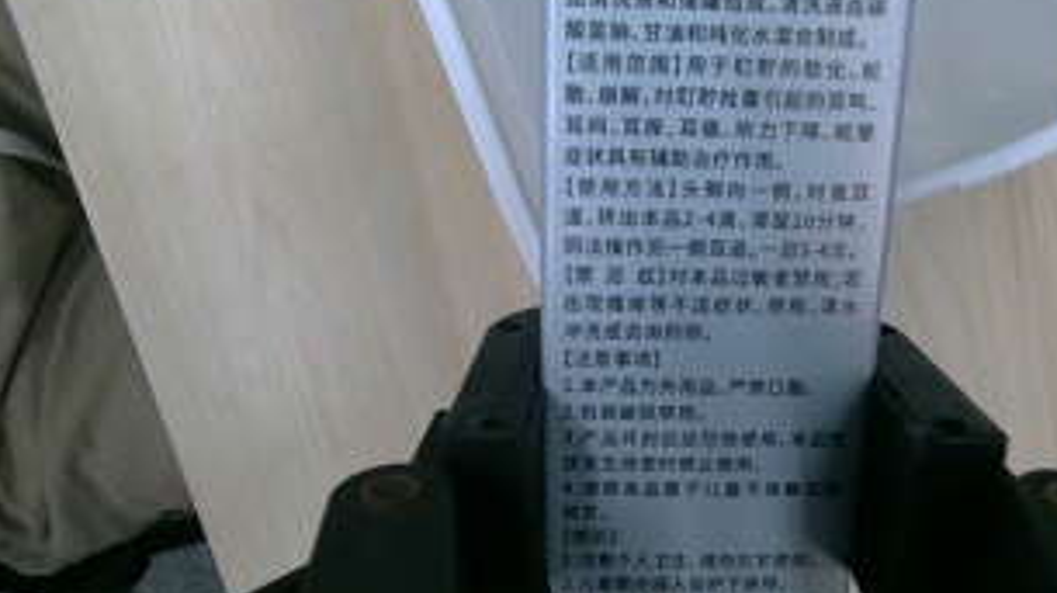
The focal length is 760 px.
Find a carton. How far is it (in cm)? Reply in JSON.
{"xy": [729, 220], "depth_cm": 7.8}
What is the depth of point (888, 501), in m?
0.078
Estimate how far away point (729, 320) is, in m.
0.081
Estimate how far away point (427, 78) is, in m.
0.319
